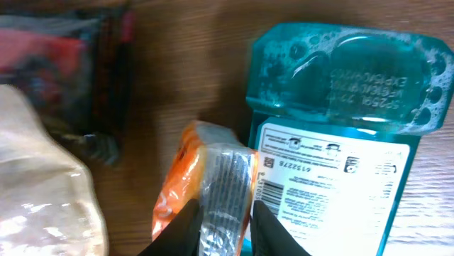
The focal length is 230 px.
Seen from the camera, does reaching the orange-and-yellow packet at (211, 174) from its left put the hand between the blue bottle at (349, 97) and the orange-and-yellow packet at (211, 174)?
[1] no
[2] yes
1
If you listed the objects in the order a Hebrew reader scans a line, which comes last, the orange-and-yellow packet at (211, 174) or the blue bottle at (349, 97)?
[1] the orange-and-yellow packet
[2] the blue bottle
1
